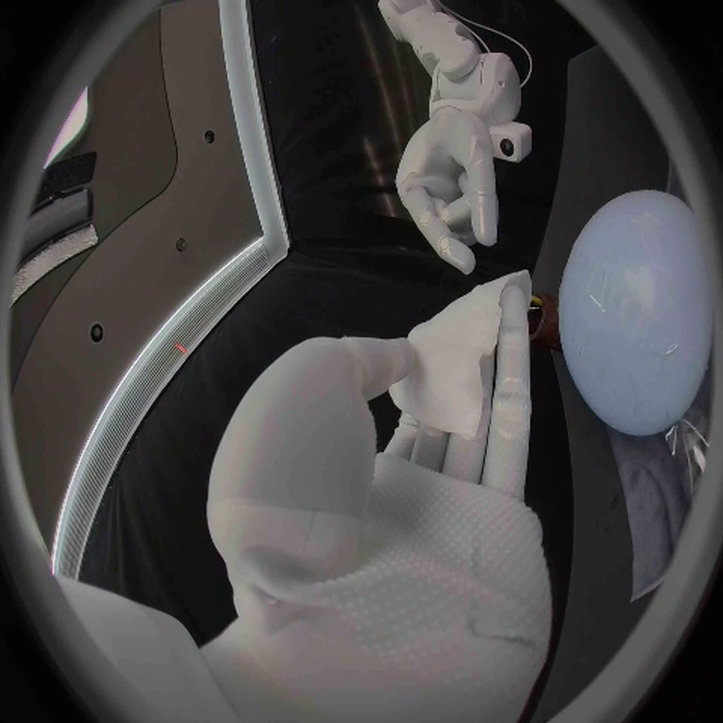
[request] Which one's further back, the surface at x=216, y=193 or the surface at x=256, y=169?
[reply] surface at x=256, y=169
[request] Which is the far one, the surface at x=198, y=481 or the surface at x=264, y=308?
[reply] surface at x=264, y=308
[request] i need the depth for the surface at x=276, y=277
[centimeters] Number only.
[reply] 127.6
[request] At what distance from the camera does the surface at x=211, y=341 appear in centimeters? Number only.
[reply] 101.5
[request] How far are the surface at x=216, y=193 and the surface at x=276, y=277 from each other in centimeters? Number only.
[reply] 60.8
